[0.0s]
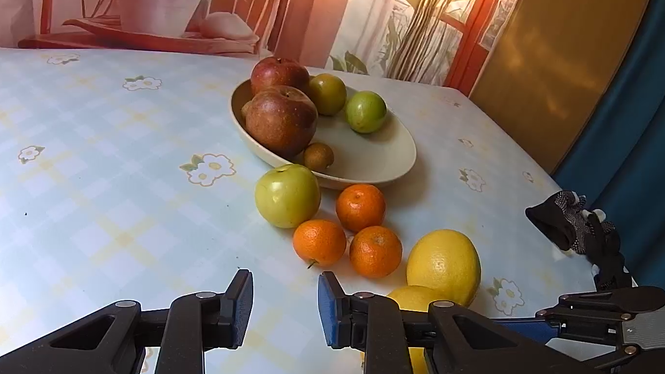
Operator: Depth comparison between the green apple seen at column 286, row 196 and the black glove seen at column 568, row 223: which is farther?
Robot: The black glove.
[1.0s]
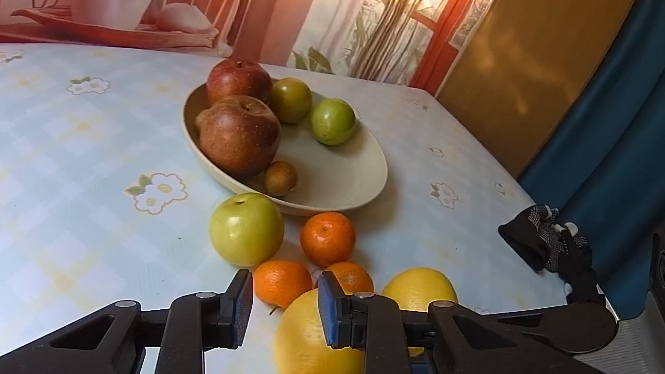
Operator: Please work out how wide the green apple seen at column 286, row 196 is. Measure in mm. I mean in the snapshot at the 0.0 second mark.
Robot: Approx. 47 mm.
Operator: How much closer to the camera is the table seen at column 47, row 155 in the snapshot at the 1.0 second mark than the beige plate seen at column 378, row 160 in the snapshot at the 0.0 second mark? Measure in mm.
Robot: 127 mm.
